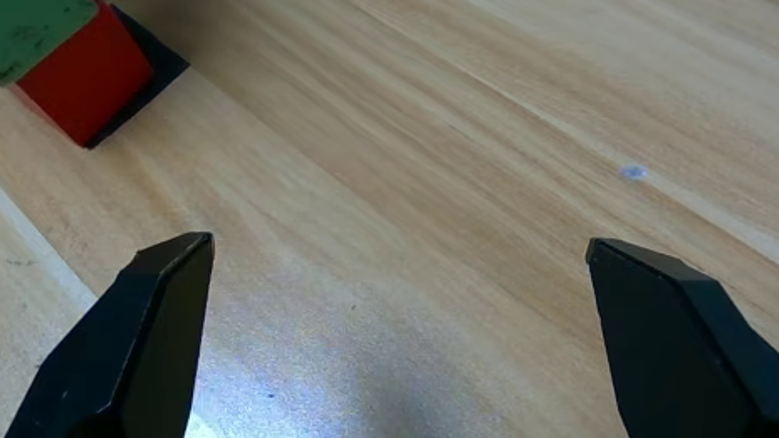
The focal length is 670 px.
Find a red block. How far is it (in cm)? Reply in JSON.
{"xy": [91, 76], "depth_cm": 23.1}
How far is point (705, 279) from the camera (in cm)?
10.2
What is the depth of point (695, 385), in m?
0.091
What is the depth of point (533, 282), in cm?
19.2
